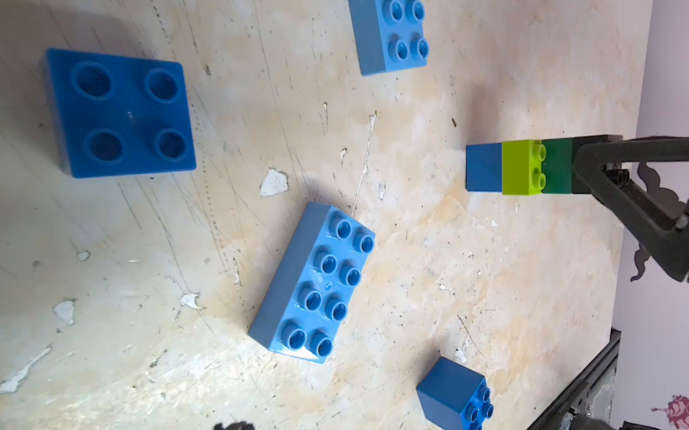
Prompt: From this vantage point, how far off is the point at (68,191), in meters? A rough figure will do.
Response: It's about 0.13 meters away.

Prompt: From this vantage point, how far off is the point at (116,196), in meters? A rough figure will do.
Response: It's about 0.14 meters away.

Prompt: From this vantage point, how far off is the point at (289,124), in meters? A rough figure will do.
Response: It's about 0.17 meters away.

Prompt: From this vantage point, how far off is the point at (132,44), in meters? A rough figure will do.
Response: It's about 0.14 meters away.

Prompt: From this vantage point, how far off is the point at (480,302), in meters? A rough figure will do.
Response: It's about 0.30 meters away.

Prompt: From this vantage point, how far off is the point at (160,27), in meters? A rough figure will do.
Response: It's about 0.14 meters away.

